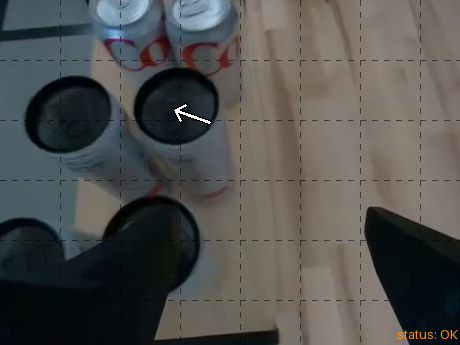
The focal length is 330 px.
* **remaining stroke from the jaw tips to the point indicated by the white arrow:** 11 cm
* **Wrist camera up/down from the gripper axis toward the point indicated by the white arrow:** up
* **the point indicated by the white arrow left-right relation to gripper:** left
